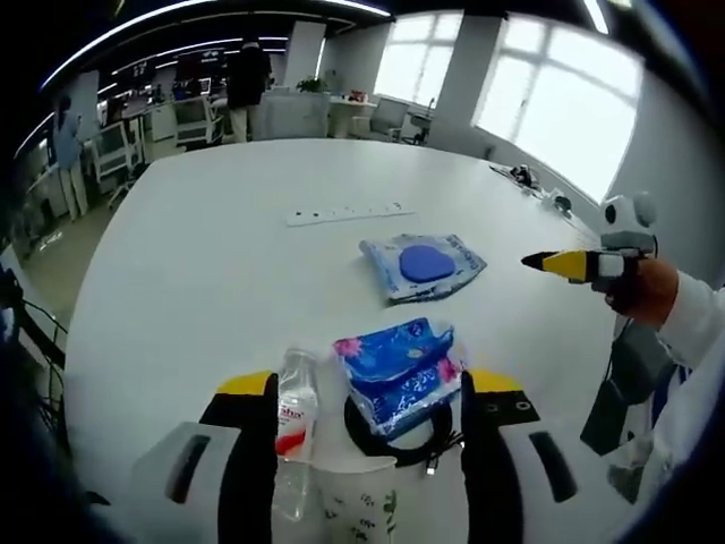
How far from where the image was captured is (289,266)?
337 millimetres

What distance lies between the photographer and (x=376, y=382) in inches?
7.83

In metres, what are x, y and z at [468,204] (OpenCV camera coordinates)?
(0.301, -0.200, 0.667)

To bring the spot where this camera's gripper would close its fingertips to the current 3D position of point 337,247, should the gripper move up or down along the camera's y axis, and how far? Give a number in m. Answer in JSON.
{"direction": "up", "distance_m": 0.087}

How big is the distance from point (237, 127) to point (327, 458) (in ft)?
8.69

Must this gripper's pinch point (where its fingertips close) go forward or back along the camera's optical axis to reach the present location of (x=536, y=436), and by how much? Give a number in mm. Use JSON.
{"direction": "back", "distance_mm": 74}

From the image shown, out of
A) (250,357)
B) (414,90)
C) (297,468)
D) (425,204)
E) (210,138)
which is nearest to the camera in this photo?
(297,468)

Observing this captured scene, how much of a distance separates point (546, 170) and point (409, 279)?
2.34 m

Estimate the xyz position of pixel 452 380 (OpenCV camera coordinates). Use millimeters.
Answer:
(92, 122, 235)

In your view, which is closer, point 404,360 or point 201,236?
point 404,360

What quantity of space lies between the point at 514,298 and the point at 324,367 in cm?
36.4

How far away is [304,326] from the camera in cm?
27.3

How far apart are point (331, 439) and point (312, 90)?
3750mm

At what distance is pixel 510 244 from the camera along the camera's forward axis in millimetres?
552

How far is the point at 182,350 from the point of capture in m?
0.20

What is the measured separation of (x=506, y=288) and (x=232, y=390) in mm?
465

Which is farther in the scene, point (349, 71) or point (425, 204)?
point (349, 71)

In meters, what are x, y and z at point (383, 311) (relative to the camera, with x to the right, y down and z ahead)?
(0.018, 0.054, 0.315)

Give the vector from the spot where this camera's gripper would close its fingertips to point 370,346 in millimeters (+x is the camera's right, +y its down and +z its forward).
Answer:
(4, 33, 131)

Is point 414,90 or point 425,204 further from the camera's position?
point 414,90

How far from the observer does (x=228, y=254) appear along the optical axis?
1.069ft

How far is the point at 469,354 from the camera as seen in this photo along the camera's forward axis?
0.29 meters

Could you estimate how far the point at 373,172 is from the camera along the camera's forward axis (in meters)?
0.67

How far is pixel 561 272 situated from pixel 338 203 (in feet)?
1.41

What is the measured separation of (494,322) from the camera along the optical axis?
1.117 feet

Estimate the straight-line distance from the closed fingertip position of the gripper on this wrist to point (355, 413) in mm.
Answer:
122

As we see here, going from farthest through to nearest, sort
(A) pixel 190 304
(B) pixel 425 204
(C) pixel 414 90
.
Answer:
(C) pixel 414 90 > (B) pixel 425 204 > (A) pixel 190 304
